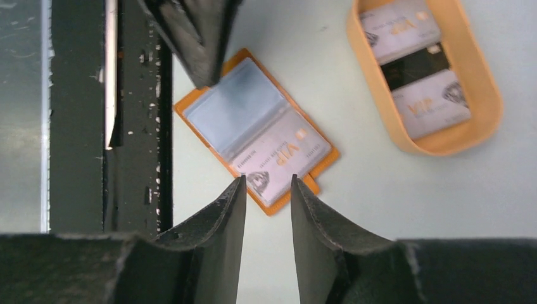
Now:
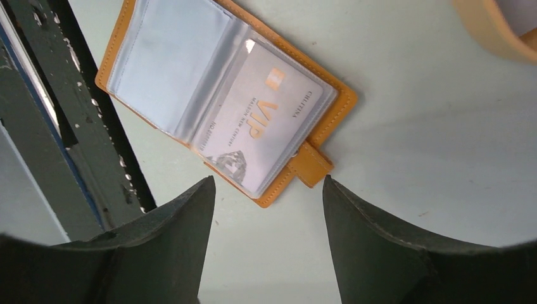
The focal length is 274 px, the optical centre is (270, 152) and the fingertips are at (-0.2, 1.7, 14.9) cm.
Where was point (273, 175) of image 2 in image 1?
[284, 191]
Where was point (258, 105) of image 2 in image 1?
[287, 146]
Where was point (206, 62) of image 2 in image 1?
[261, 115]
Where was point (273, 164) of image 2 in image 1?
[285, 184]
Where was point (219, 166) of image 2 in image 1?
[248, 180]
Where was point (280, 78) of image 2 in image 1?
[304, 134]
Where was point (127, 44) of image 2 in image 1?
[211, 91]
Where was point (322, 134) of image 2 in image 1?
[317, 171]
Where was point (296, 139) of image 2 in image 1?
[304, 171]
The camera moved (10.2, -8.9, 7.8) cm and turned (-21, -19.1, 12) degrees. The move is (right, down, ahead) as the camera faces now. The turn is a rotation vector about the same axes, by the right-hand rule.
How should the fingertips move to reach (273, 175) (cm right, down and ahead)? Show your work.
In image 1: (284, 191)
Lens distortion: small
Without the rotation = (284, 191) rotated by (21, 19.1, -12) degrees = (380, 73)
Parallax in x = 380 − 273 = 107 px
Pixels from centre = 380 − 270 = 110 px
Depth = (focal length × move right − pixels from centre × move ahead) ÷ parallax = (274 × 10.2 − 110 × 7.8) ÷ 107 = (2794.8 − 858) ÷ 107 = 1936.8 ÷ 107 = 18.1 cm
Right of the camera = (x − centre x) × depth ÷ focal length = (273 − 270) × 18.1 ÷ 274 = 0.2 cm
Down from the camera = (y − centre y) × depth ÷ focal length = (175 − 152) × 18.1 ÷ 274 = 1.5 cm
Offset = (right, down, depth) − fingertips = (0.2, 1.5, 18.1) − (-0.2, 1.7, 14.9) = (0.4, -0.2, 3.2) cm
Between the fingers? no
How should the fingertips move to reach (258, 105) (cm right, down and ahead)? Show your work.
In image 1: (287, 146)
Lens distortion: small
Without the rotation = (287, 146) rotated by (21, 19.1, -12) degrees = (377, 19)
Parallax in x = 377 − 258 = 119 px
Pixels from centre = 377 − 270 = 107 px
Depth = (focal length × move right − pixels from centre × move ahead) ÷ parallax = (274 × 10.2 − 107 × 7.8) ÷ 119 = (2794.8 − 834.6) ÷ 119 = 1960.2 ÷ 119 = 16.5 cm
Right of the camera = (x − centre x) × depth ÷ focal length = (258 − 270) × 16.5 ÷ 274 = -0.7 cm
Down from the camera = (y − centre y) × depth ÷ focal length = (105 − 152) × 16.5 ÷ 274 = -2.8 cm
Offset = (right, down, depth) − fingertips = (-0.7, -2.8, 16.5) − (-0.2, 1.7, 14.9) = (-0.5, -4.5, 1.6) cm
Between the fingers? no
